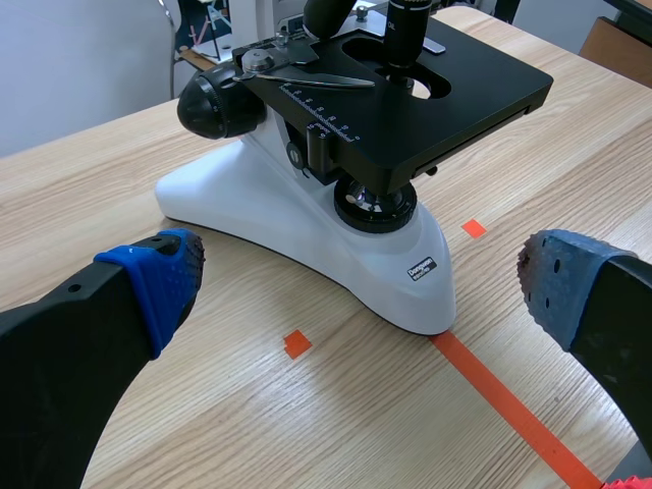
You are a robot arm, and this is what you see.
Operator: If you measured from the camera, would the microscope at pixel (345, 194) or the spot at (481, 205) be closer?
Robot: The microscope at pixel (345, 194)
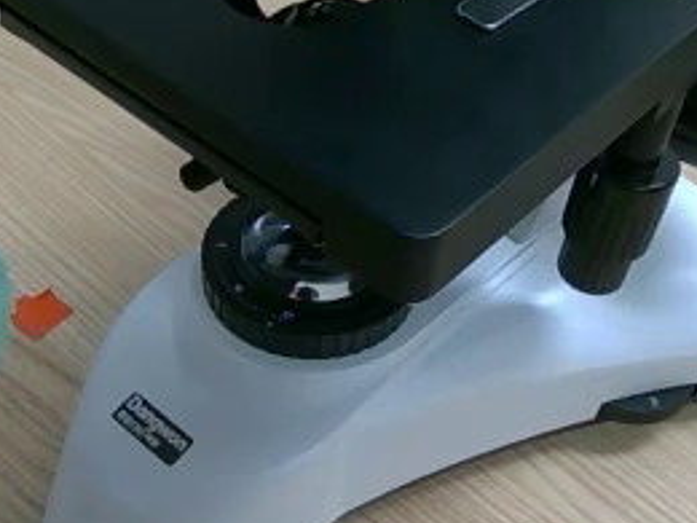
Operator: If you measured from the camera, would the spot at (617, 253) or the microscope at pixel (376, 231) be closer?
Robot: The microscope at pixel (376, 231)
